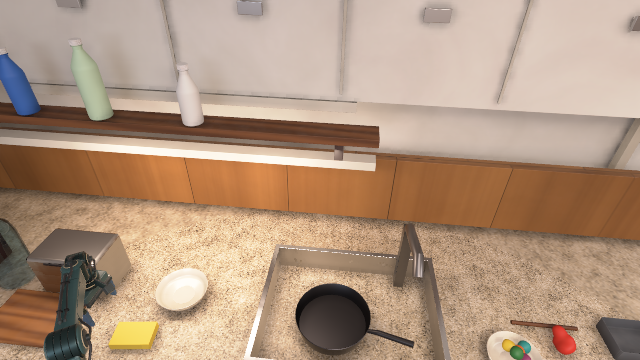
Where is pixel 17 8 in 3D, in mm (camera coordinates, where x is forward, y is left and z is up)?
(1248, 1032, 585)

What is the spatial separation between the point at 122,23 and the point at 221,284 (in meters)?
1.043

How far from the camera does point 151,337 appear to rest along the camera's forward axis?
130.5cm

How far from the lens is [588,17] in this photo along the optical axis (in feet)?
3.554

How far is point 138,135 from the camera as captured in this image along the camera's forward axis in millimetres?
1944

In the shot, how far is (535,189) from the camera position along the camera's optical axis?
164.3 cm

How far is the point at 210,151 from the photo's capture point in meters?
1.593

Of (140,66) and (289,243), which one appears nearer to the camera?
(140,66)

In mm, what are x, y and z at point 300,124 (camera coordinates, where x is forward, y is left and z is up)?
(1249, 67, 189)

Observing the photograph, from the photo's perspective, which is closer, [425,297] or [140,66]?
[140,66]

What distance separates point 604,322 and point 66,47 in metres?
2.202

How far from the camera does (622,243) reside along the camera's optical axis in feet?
5.801

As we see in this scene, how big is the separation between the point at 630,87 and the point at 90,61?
173.3 centimetres

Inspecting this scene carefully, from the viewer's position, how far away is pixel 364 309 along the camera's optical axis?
4.630 feet

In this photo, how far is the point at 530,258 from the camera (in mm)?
1679

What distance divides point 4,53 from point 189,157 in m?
0.694

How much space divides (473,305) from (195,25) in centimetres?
147.0

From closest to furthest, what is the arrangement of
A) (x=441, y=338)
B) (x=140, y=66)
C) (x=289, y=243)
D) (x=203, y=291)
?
(x=441, y=338) → (x=140, y=66) → (x=203, y=291) → (x=289, y=243)

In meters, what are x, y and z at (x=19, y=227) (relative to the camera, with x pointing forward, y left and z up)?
(1.789, 1.469, -0.232)

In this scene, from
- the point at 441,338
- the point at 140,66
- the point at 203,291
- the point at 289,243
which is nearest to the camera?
the point at 441,338

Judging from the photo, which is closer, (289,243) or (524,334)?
(524,334)

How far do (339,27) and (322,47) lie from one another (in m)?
0.084

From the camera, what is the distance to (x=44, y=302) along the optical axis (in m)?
1.429
